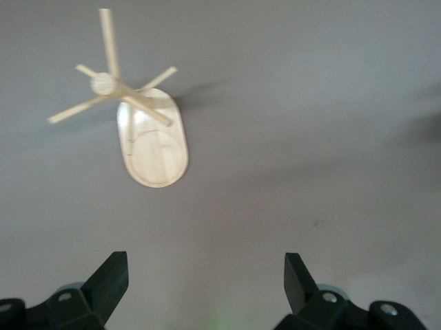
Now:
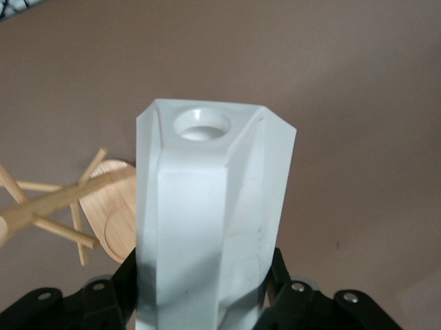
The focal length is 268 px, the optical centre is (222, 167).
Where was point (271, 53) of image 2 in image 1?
[315, 45]
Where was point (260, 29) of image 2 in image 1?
[313, 23]
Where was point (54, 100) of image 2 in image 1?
[124, 21]
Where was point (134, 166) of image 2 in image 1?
[174, 100]
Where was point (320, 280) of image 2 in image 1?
[292, 247]
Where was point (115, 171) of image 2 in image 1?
[157, 99]
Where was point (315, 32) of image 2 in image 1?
[355, 41]
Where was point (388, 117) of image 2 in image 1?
[389, 131]
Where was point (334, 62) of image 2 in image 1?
[362, 71]
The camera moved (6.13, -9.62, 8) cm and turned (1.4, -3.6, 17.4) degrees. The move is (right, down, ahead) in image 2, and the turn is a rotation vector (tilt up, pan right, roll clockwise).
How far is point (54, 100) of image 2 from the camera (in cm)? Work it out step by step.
Same point in image 1: (124, 21)
Lens distortion: small
Corrected for the turn = (124, 21) rotated by (-1.4, 3.6, -17.4) degrees = (107, 65)
Shift in x = 107 − 54 = 53 px
Pixels from centre = 107 − 222 = -115 px
Depth = (focal length × move right − pixels from centre × move ahead) / shift = (268 × 6.13 − (-115) × 8) / 53 = (1642.84 − (-920)) / 53 = 2562.84 / 53 = 48.4 cm
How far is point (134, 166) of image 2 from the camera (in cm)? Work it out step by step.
Same point in image 1: (174, 100)
Lens distortion: small
Corrected for the turn = (174, 100) rotated by (-1.4, 3.6, -17.4) degrees = (175, 122)
Shift in y = 122 − 166 = -44 px
Pixels from centre = 122 − 167 = -45 px
Depth = (focal length × move down − pixels from centre × move ahead) / shift = (268 × (-9.62) − (-45) × 8) / (-44) = (-2578.16 − (-360)) / (-44) = -2218.16 / (-44) = 50.4 cm
